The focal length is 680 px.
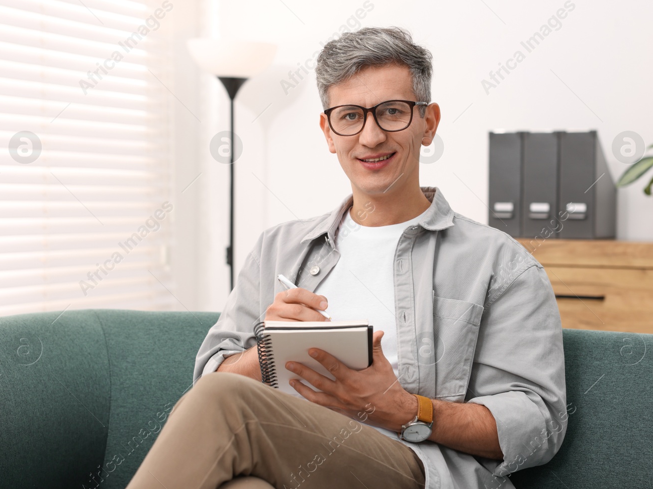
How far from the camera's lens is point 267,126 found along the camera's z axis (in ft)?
11.2

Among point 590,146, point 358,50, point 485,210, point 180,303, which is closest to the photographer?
point 358,50

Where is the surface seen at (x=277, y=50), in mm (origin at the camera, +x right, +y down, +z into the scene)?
(-242, -953, 3316)

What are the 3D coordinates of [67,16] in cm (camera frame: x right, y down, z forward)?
(-106, -93, 277)

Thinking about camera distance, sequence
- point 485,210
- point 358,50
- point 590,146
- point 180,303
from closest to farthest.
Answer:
point 358,50, point 590,146, point 485,210, point 180,303

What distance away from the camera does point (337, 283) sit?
1475 mm

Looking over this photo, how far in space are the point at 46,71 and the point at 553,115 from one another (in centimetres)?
205

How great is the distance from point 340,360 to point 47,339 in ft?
2.60

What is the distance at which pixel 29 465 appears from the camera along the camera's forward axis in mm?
1459

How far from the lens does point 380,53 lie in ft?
4.71

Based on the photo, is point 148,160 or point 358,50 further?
point 148,160

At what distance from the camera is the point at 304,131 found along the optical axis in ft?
10.9

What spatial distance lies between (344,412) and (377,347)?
0.15m

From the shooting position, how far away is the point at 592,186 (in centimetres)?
230

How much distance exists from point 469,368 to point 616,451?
31cm

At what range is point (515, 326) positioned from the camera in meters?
1.30

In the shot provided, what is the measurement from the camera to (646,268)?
222 cm

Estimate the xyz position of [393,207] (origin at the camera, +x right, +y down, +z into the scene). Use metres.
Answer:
(0.15, -0.08, 1.51)

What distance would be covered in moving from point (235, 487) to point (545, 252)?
1629 millimetres

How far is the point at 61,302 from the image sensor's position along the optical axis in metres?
2.76

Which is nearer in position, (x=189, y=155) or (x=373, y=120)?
(x=373, y=120)

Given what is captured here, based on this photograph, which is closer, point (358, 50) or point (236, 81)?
point (358, 50)

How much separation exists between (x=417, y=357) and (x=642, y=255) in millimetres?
1237
